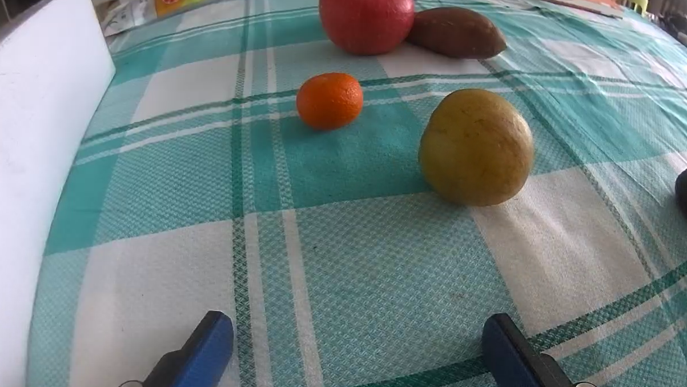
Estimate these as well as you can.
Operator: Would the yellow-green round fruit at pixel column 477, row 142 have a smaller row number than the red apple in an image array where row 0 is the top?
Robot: no
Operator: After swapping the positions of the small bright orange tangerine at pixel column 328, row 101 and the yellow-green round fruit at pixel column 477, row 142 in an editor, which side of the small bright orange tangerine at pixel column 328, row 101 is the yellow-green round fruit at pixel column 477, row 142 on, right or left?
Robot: left
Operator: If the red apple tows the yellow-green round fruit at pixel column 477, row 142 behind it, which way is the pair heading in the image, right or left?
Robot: left
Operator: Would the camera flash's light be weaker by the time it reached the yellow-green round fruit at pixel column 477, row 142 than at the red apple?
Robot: no
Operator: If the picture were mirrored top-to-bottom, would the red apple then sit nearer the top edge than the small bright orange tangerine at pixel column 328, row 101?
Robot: no
